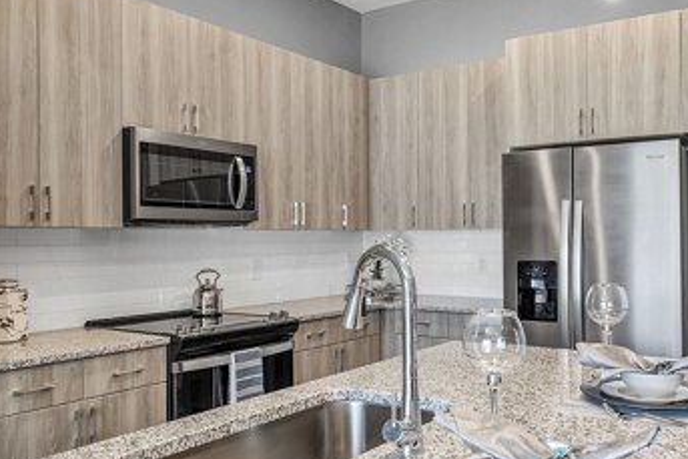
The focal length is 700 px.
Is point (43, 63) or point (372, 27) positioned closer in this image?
point (43, 63)

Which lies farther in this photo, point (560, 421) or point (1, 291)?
point (1, 291)

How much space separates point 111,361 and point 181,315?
990 millimetres

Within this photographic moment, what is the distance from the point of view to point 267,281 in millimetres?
4327

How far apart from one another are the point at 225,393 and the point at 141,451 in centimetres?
190

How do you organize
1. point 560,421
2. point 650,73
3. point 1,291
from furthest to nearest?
point 650,73, point 1,291, point 560,421

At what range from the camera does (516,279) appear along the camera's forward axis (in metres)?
3.49

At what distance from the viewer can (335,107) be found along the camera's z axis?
4.29 metres

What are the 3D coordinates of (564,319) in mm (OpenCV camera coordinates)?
(1068, 436, 3283)

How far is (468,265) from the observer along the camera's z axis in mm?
4535

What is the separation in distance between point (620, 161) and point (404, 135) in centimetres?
160

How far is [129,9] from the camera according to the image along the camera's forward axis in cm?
317

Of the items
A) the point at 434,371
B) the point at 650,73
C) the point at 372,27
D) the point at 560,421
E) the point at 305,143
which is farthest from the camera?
the point at 372,27

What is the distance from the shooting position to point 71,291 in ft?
10.8

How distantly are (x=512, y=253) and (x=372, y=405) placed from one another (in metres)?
1.99

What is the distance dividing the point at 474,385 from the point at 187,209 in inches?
77.1

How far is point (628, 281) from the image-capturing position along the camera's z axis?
3090mm

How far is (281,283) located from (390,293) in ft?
2.25

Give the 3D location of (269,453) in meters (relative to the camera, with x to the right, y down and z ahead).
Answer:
(-0.16, 0.50, 1.54)

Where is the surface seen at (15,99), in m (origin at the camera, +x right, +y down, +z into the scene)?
(-1.23, -0.49, 2.75)

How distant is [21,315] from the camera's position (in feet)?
9.35

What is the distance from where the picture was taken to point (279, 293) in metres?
4.41

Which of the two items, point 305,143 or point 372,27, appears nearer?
point 305,143
